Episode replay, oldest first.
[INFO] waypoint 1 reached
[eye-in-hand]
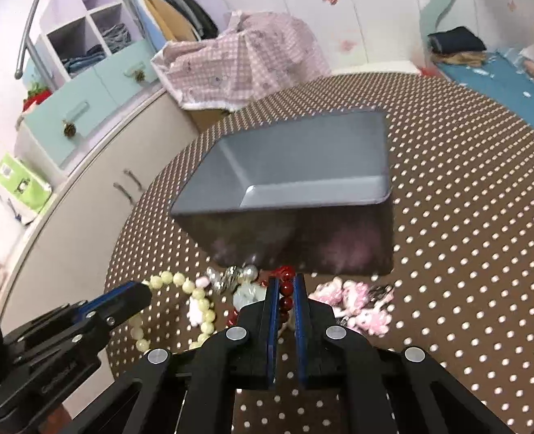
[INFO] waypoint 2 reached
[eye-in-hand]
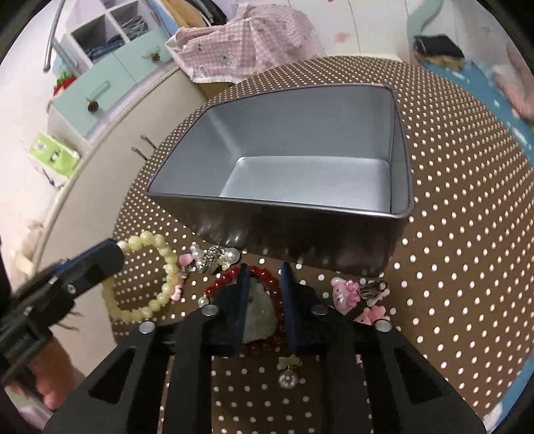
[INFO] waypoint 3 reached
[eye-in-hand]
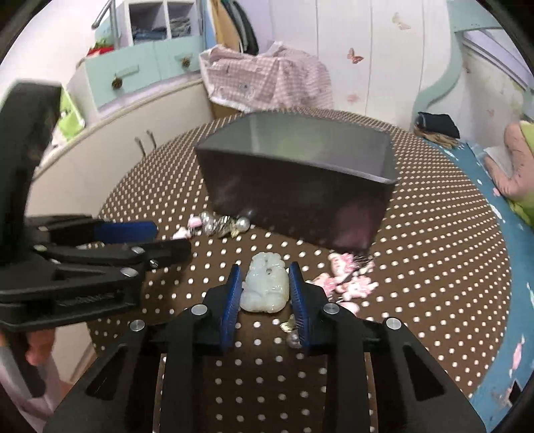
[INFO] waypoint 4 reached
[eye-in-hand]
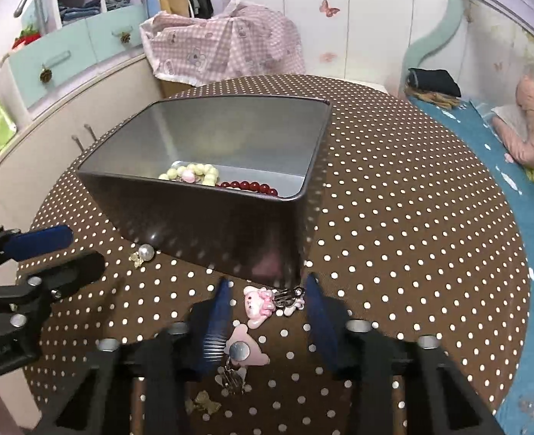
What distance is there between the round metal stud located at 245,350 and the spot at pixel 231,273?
4.6 cm
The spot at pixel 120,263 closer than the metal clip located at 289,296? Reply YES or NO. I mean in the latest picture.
NO
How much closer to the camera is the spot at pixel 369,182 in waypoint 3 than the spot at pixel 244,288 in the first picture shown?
6.9 cm
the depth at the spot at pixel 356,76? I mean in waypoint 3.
113.8 cm
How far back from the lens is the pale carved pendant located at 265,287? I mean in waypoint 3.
11.9 cm
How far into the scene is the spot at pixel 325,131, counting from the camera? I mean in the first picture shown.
18.5 cm
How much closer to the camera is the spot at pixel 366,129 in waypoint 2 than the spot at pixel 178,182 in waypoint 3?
12.0 cm
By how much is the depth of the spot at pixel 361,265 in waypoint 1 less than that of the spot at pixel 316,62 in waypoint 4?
116.7 cm
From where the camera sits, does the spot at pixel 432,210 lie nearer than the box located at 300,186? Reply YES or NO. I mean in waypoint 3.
NO
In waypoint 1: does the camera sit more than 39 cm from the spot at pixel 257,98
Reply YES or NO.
YES
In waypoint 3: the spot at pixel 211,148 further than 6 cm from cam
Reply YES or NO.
YES
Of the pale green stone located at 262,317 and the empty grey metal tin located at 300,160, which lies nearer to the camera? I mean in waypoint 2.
the pale green stone
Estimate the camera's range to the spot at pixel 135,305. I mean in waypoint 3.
7.9 cm
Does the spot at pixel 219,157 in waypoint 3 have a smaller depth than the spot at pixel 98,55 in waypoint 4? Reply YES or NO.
YES
